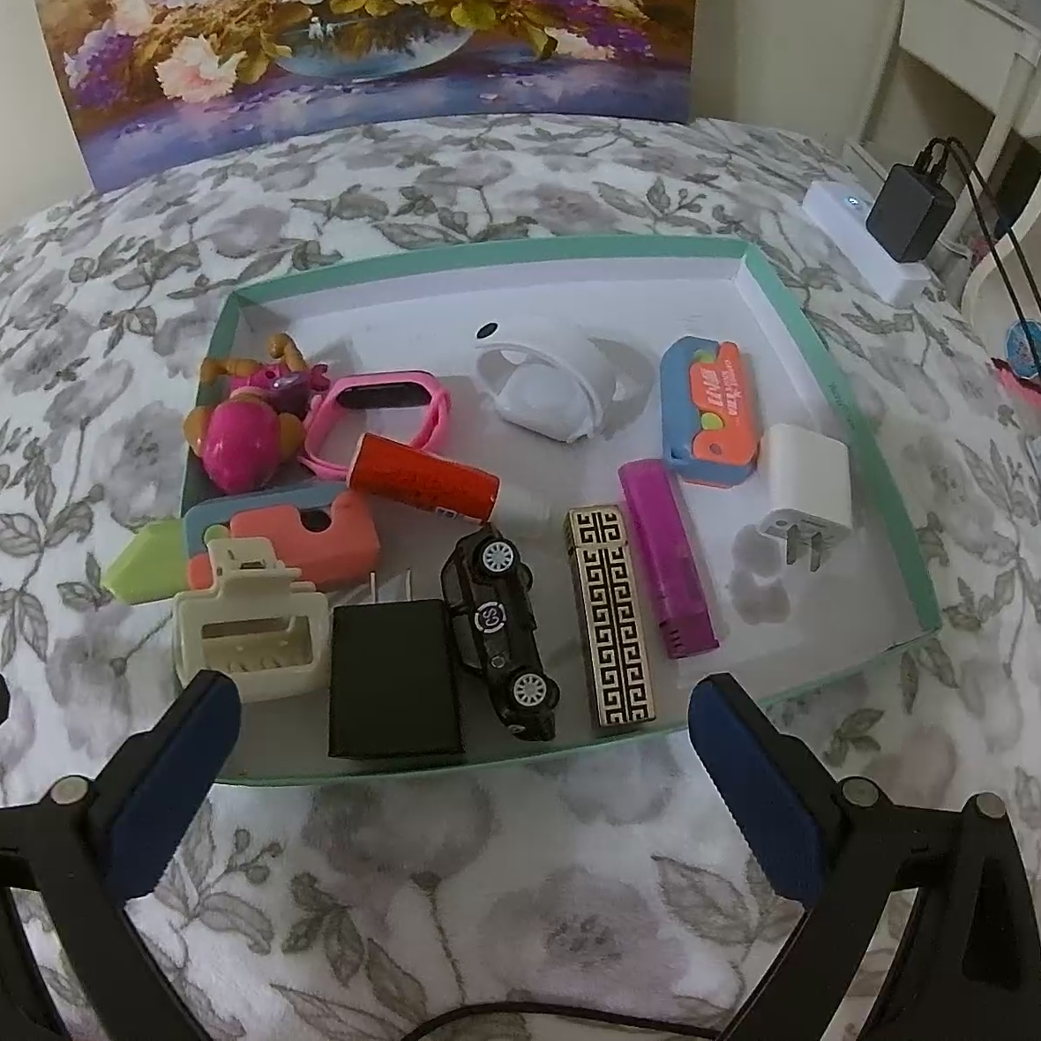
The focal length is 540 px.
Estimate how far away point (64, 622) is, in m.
0.207
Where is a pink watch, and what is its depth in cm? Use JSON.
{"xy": [378, 389], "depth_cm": 22.7}
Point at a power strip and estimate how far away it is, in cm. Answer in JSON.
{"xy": [839, 210], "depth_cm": 28.6}
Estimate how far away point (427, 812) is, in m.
0.171
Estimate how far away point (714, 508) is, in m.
0.213
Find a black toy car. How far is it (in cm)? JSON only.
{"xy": [486, 580], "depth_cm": 17.3}
